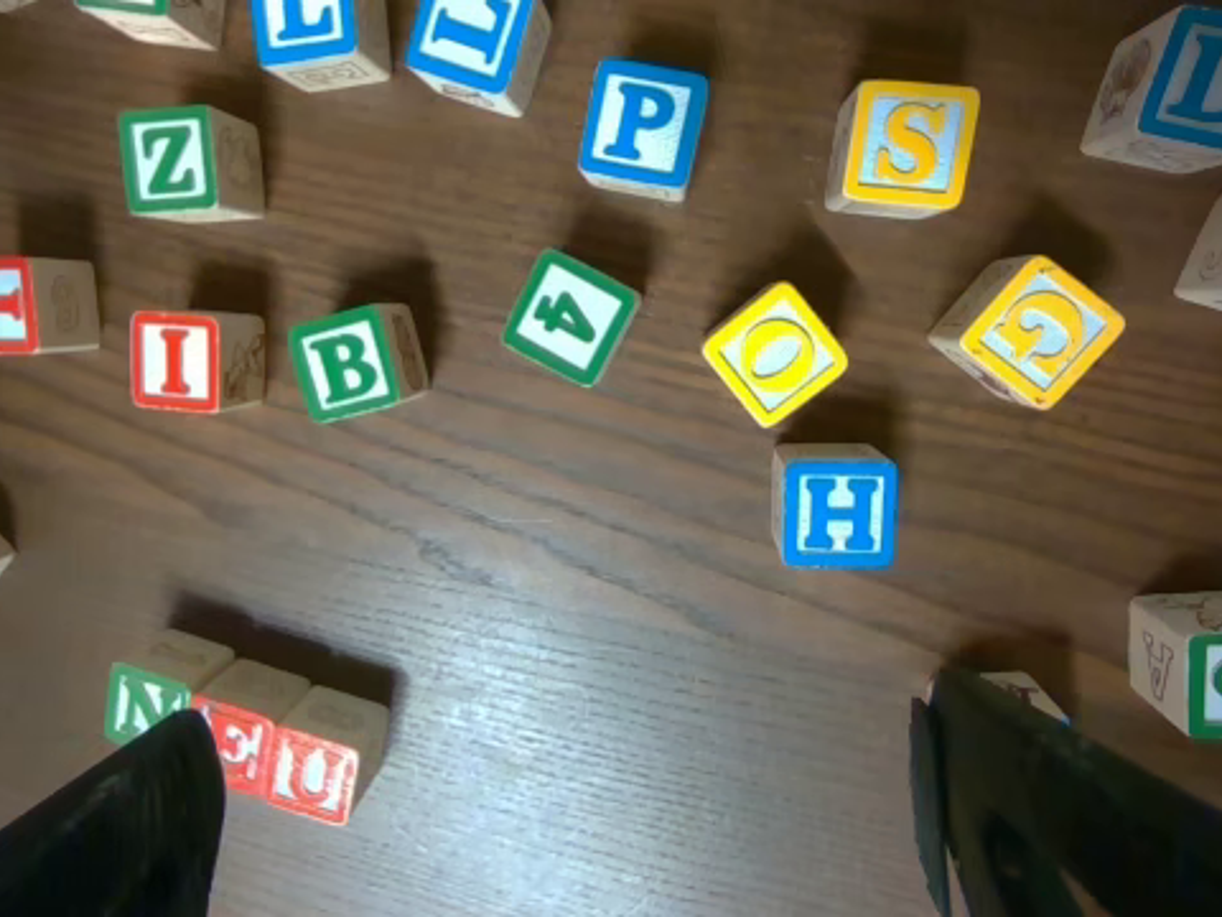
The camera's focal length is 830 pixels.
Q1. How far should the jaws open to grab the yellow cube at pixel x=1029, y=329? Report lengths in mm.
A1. 37 millimetres

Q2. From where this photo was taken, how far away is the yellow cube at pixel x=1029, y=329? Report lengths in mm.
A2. 214 millimetres

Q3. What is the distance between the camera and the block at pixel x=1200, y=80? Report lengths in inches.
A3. 7.8 inches

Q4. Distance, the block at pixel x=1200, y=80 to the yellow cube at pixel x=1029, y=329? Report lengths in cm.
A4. 6.8 centimetres

